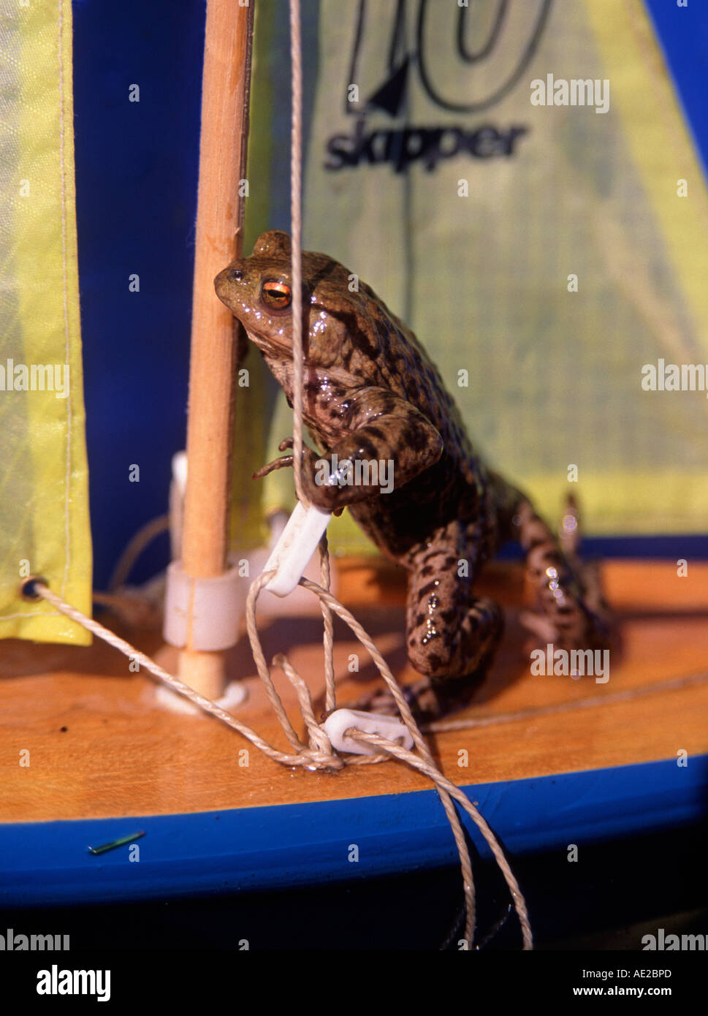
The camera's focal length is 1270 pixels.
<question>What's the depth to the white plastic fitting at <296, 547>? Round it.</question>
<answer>approximately 9 in</answer>
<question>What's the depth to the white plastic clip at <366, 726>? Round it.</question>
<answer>approximately 9 in</answer>
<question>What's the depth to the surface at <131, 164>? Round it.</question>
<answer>approximately 11 in</answer>
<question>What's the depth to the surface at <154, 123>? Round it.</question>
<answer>approximately 10 in</answer>
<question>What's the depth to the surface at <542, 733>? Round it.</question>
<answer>approximately 10 in</answer>
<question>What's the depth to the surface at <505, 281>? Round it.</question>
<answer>approximately 12 in</answer>
